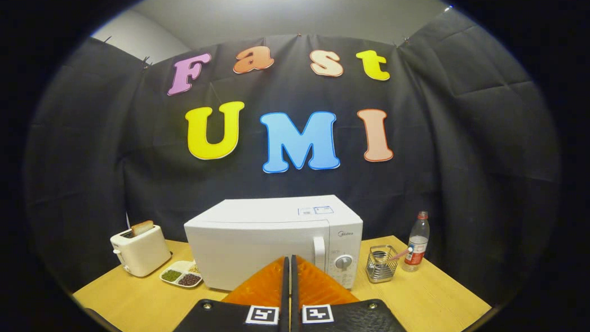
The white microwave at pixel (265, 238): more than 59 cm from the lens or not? No
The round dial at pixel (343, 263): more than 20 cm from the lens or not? Yes
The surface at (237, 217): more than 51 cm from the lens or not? No
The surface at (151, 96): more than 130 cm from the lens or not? No
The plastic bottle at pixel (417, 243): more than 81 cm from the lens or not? No
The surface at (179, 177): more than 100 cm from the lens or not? No
